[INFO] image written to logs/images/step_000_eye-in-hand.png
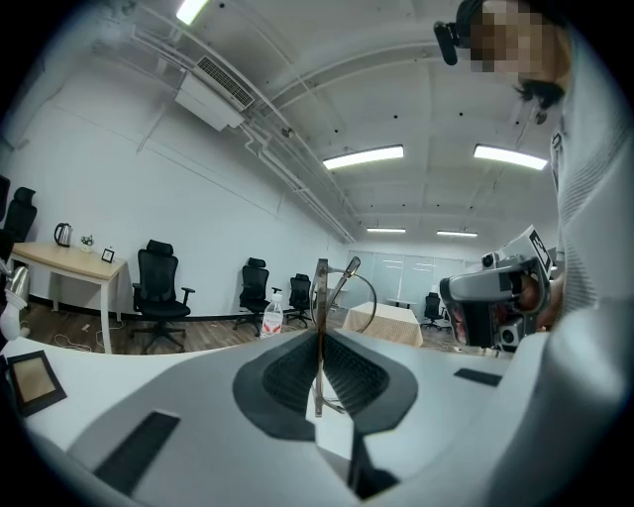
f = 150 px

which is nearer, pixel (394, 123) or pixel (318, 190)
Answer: pixel (394, 123)
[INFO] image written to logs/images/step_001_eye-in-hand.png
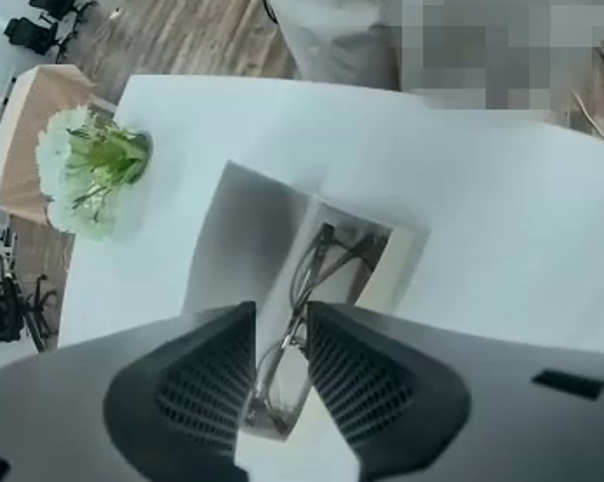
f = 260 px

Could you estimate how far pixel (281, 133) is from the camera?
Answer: 0.21 metres
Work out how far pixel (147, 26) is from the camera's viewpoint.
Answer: 1.57 metres
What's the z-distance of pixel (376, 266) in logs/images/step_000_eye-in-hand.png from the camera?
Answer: 5.51 metres
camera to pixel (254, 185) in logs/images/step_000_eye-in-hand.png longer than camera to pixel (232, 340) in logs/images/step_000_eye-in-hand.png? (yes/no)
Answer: yes
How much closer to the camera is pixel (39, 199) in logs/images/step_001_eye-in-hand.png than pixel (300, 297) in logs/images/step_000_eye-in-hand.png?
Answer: 2.35 metres
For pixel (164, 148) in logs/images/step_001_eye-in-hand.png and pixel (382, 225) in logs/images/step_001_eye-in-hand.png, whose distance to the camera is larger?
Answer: pixel (164, 148) in logs/images/step_001_eye-in-hand.png
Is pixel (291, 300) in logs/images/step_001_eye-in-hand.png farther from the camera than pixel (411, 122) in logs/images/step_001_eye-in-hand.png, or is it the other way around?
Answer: pixel (291, 300) in logs/images/step_001_eye-in-hand.png
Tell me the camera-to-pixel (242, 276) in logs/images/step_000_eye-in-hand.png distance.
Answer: 2.59 metres
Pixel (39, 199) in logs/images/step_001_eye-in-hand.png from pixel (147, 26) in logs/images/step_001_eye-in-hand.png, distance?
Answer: 1.75 metres
